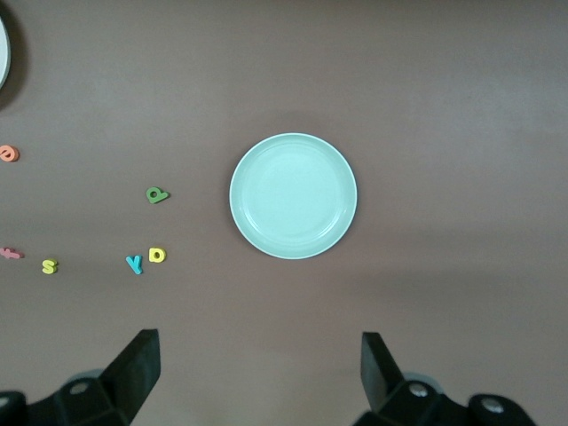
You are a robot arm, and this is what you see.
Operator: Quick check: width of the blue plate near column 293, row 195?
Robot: About 0.197 metres
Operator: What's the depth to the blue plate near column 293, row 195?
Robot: About 0.552 metres
